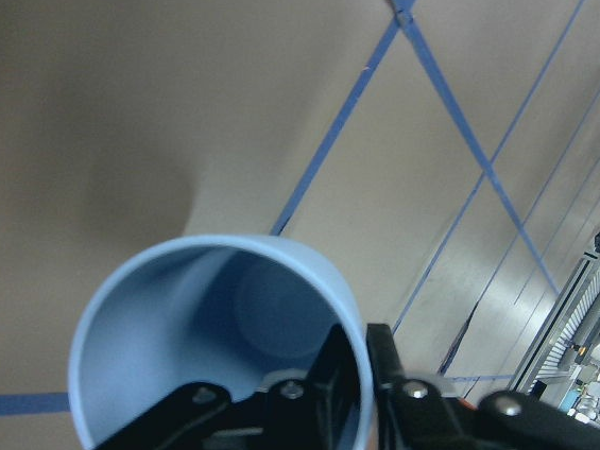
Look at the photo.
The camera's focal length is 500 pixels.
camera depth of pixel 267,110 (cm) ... 23.0
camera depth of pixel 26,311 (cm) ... 18.8
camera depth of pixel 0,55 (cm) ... 14.6
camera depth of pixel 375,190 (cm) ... 33.3
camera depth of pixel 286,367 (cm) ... 23.3
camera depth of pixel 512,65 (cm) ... 40.5
